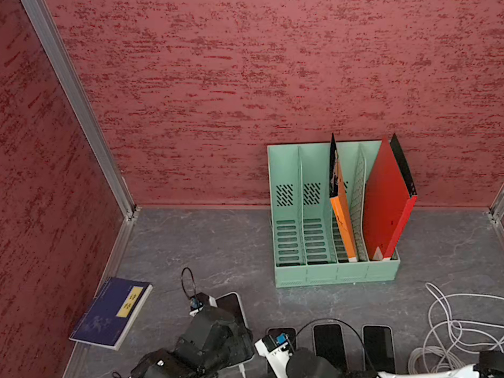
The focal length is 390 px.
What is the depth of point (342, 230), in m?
0.908
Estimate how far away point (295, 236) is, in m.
1.163
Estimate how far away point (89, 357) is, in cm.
93.6
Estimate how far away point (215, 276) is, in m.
1.073
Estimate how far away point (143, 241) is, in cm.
115.1
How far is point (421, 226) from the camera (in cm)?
119.8
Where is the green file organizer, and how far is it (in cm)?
(309, 249), 112.8 cm
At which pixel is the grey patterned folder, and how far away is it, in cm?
(360, 167), 104.9 cm
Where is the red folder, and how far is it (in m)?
(387, 217), 0.914 m
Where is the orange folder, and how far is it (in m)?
(337, 195), 0.829 m
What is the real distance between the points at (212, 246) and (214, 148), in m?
0.282
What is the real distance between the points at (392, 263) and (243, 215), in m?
0.487
